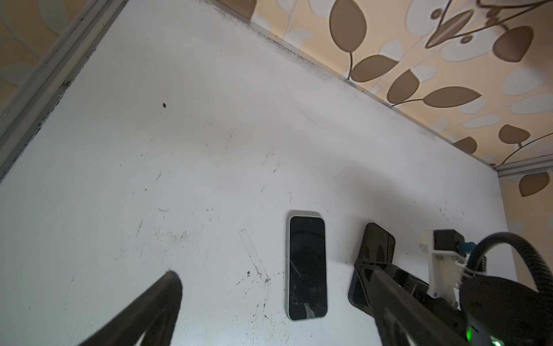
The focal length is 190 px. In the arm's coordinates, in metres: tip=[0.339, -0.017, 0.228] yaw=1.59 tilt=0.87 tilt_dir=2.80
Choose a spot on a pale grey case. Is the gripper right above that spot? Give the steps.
Pale grey case: pixel (307, 267)
Spot straight below the gripper: (216, 257)
Offset right in the image ≈ 0.146 m
Offset up in the image ≈ -0.018 m
Image right, in the arm's axes = (cos(yaw), sin(yaw)) = (cos(1.59), sin(1.59)) = (-0.019, 1.000)
Image up, in the arm's axes = (-sin(yaw), cos(yaw)) = (-1.000, -0.019)
Move = offset right × image right + offset up × image up = 0.146 × (-0.019, 1.000) + (-0.018) × (-1.000, -0.019) = (0.015, 0.146) m
Target = tip + move = (0.339, -0.017) + (0.015, 0.146) = (0.354, 0.129) m
Length of the move = √(0.015² + 0.146²) = 0.147 m
Lined up (within 0.02 m)? 0.147 ≥ 0.02, so no
